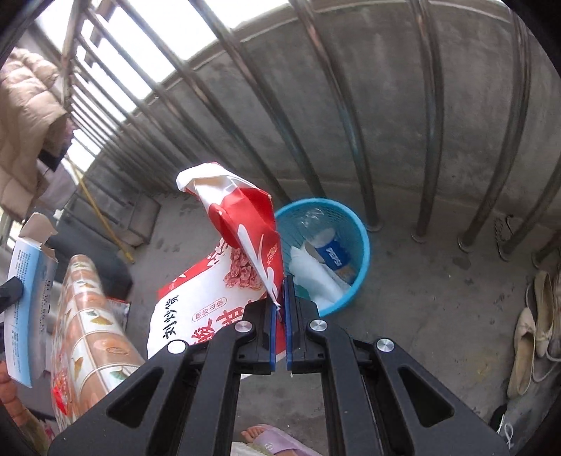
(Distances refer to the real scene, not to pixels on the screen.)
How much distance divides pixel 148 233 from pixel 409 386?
137.1 centimetres

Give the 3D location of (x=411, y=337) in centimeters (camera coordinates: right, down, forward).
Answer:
(31.4, 25.1, 39.5)

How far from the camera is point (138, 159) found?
1015mm

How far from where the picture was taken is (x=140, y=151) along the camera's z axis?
94.4cm

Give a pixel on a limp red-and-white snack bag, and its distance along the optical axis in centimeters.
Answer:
[242, 224], 9.6 centimeters

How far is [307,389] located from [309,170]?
0.557 metres

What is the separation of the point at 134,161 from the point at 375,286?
4.548ft

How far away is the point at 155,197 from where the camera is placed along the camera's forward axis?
1.395 meters

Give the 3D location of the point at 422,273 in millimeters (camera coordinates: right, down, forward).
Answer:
(364, 105, 453)

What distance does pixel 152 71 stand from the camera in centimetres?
48.4

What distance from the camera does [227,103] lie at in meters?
0.571

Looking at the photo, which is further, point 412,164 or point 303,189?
point 303,189

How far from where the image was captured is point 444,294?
39.9cm

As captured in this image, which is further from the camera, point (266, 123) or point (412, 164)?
point (266, 123)

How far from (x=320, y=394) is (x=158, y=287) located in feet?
2.798

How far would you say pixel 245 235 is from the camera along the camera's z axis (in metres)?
0.096

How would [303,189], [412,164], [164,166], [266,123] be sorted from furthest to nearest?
[164,166], [303,189], [266,123], [412,164]

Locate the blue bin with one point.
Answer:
(361, 242)

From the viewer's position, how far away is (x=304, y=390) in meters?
0.444
